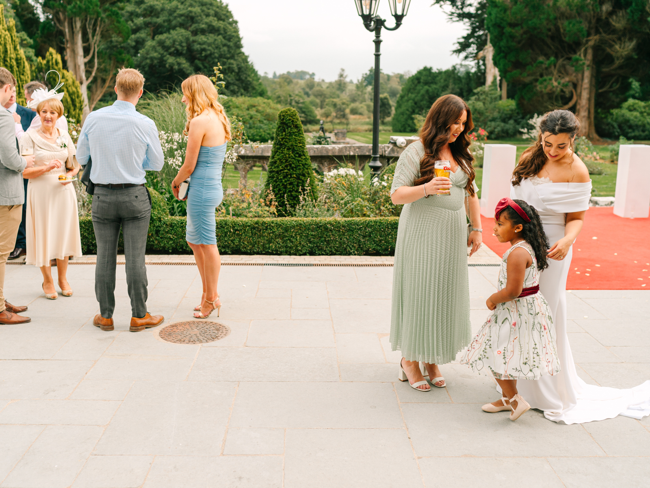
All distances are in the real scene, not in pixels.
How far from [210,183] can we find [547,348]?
9.46 feet

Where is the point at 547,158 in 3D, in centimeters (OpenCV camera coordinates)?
(133, -51, 342)

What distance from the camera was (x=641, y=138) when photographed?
91.1 ft

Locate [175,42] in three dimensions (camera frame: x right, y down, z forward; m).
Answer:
(-8.57, -11.52, 32.22)

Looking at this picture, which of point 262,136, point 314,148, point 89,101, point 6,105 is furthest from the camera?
point 89,101

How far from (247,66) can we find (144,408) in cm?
3366

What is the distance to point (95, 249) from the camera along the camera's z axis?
710 centimetres

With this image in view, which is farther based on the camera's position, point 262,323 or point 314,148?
point 314,148

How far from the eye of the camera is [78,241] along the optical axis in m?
5.25

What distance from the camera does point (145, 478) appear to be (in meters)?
2.72

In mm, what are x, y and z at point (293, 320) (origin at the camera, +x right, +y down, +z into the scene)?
(-280, 666, 4948)

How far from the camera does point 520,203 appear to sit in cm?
322

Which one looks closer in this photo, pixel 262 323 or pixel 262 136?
pixel 262 323

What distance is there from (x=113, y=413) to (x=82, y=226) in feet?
14.2

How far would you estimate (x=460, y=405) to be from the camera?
140 inches

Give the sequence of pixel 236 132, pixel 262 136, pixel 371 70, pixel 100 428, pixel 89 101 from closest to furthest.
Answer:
pixel 100 428, pixel 236 132, pixel 262 136, pixel 89 101, pixel 371 70

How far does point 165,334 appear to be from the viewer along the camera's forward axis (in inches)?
179

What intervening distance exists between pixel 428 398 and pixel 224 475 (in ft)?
4.76

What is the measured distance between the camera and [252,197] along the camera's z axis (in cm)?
804

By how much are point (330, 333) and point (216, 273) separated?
1.12 m

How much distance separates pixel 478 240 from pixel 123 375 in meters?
2.52

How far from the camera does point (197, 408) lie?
11.1ft

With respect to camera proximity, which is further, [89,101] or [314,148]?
[89,101]
